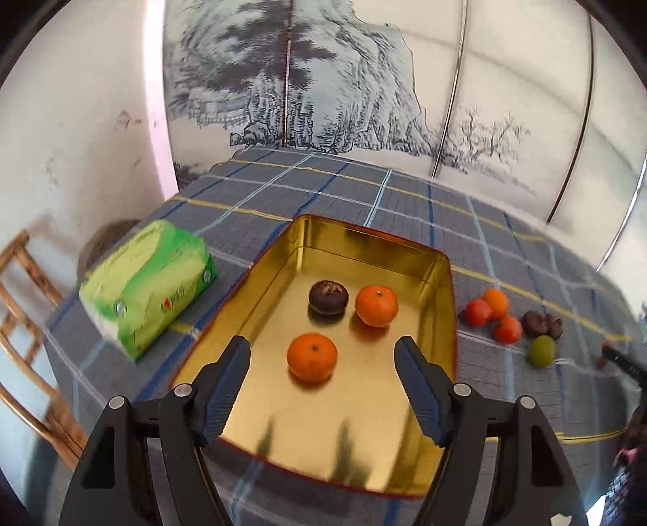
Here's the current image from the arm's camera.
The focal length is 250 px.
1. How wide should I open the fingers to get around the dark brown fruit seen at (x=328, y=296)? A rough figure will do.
Roughly 0.04 m.
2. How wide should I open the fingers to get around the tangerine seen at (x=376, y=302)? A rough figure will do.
Roughly 0.04 m.
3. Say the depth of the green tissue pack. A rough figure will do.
Roughly 0.18 m.
